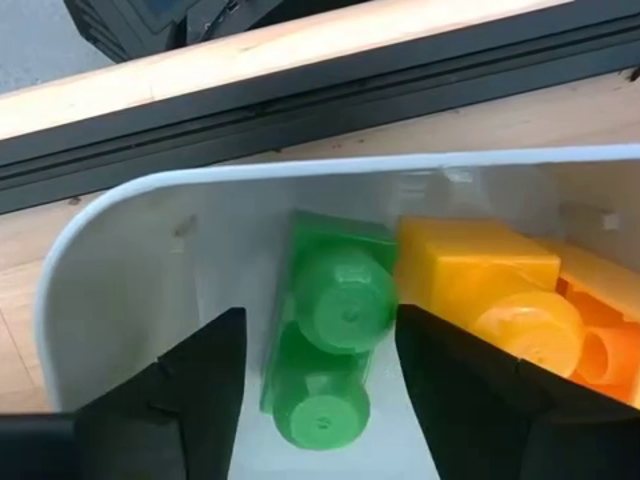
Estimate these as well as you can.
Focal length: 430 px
To point right at the yellow block near (488,294), I need to shift 36 millimetres right and 13 millimetres up.
Straight-line range from the fingertips to the green block near (328,350): 8 millimetres.
